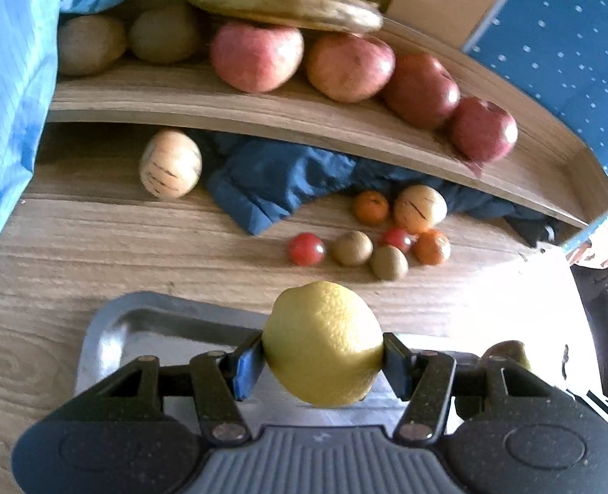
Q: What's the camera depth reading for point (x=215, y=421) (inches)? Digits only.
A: 2.5
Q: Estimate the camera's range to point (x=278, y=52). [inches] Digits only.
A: 6.8
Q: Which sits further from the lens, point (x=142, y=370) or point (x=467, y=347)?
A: point (x=467, y=347)
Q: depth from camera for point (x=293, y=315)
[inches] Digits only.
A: 4.9
